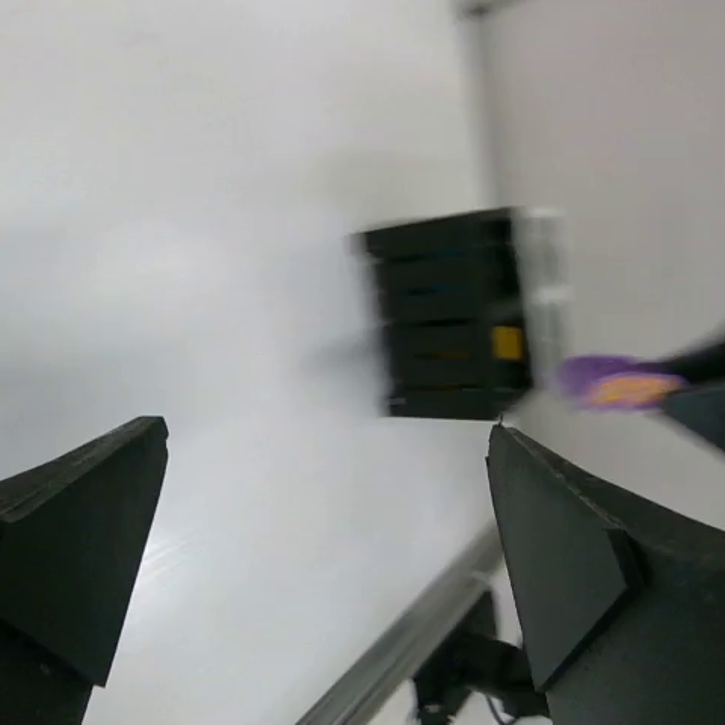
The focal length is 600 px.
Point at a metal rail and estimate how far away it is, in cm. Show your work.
Pixel: (393, 660)
Edges: (394, 623), (428, 656)
Size in the image = sqrt((428 - 394)^2 + (656 - 623)^2) = 47 px
Real size: about 5.2 cm
Distance from the camera = focal length * real size / size in the image = 600 * 5.2 / 47 = 66.4 cm
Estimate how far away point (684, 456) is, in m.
0.79
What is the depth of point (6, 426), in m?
0.33
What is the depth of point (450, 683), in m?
0.67
